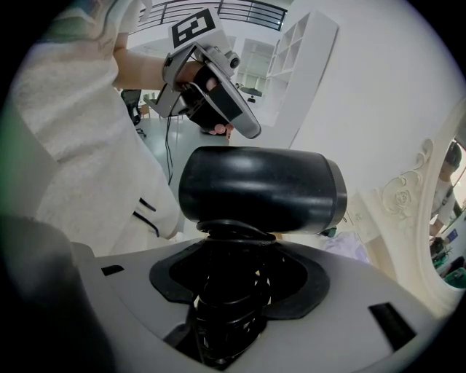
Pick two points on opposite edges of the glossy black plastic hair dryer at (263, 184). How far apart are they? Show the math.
Physical span ~ 6.8 cm
Edge pixels: (260, 230), (266, 148)
Span in the image = sqrt((266 - 260)**2 + (230 - 148)**2) = 82 px
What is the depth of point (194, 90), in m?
0.132
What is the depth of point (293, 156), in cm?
8.3
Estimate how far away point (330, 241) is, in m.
0.189
